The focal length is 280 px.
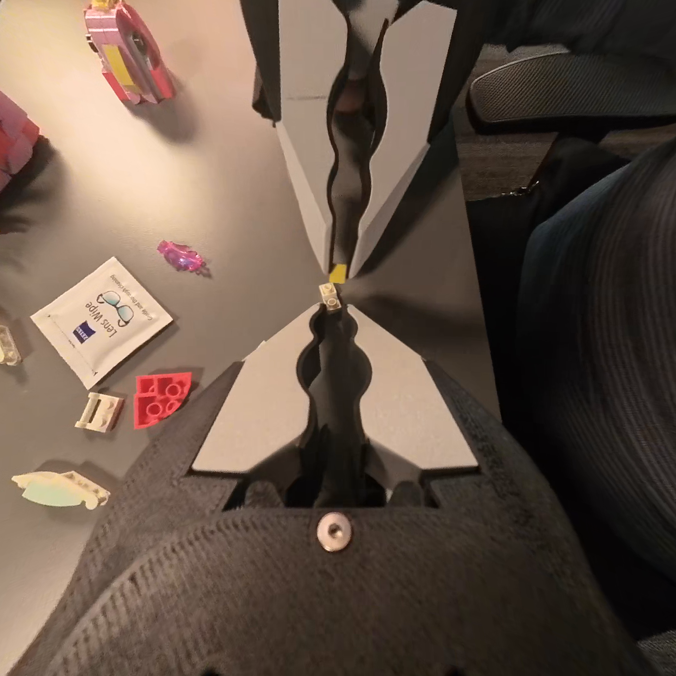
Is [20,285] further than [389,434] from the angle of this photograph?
Yes

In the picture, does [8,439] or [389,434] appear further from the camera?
[8,439]

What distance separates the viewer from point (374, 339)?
0.353ft

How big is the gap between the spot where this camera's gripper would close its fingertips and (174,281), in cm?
9.2

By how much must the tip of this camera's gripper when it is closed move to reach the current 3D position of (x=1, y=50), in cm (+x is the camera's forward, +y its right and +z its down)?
(4.9, -23.9, -18.9)

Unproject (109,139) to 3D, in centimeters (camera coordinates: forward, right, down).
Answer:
(18.2, -14.7, -12.8)

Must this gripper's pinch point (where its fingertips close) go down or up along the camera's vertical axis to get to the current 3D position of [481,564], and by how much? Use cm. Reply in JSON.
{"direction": "down", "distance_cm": 5.2}

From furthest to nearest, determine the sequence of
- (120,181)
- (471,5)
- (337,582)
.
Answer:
(120,181)
(471,5)
(337,582)

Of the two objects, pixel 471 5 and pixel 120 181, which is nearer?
pixel 471 5

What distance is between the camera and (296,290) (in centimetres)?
15.7

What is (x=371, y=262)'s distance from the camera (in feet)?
0.535

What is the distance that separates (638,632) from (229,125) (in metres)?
0.466

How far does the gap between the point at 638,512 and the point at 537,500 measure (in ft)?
0.641

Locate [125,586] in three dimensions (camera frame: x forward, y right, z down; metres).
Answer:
(0.044, -0.033, 0.039)

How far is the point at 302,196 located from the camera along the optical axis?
0.408 feet

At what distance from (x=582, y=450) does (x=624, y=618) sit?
0.134m

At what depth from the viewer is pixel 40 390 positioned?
139 millimetres

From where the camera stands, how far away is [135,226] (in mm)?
165

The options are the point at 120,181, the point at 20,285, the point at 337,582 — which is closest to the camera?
the point at 337,582

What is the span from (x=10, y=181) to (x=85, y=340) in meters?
0.122

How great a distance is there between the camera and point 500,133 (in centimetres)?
30.3

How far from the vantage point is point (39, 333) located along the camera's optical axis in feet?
0.480

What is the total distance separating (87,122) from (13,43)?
0.100 m

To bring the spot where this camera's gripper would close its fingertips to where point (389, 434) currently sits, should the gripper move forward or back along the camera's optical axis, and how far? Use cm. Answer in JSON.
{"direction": "back", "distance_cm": 8.0}

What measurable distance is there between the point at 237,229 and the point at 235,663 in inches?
6.83

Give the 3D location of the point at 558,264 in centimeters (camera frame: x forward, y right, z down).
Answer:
(21.1, 16.5, -5.4)

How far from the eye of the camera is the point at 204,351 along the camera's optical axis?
0.480 ft
